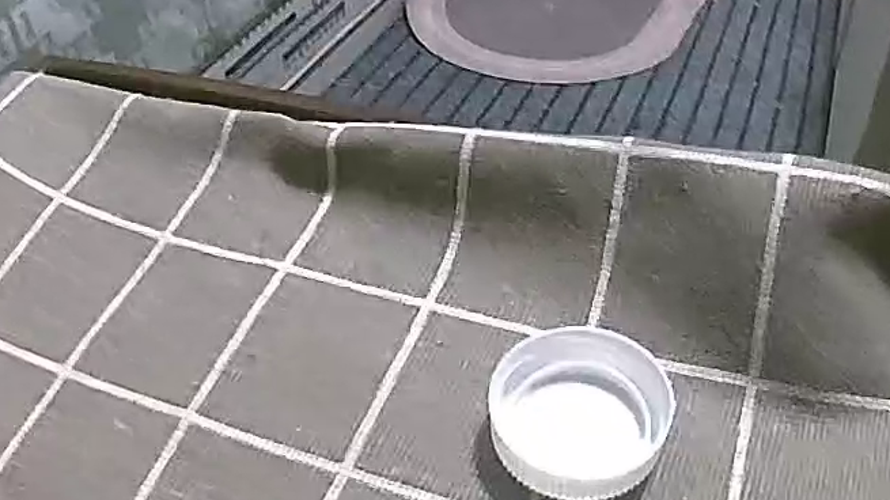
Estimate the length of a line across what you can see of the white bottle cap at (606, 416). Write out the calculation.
Actual span ≈ 3.2 cm
Endpoints: (487, 416), (675, 416)
Span in the image = 675 - 487 = 188 px
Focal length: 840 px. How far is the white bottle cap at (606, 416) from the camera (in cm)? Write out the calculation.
Depth = focal length * actual span / span in the image = 840 * 3.2 / 188 = 14.3 cm
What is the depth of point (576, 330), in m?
0.153
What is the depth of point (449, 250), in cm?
17.3
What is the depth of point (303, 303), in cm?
16.7
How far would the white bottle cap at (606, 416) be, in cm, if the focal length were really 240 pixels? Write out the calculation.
Depth = focal length * actual span / span in the image = 240 * 3.2 / 188 = 4.1 cm
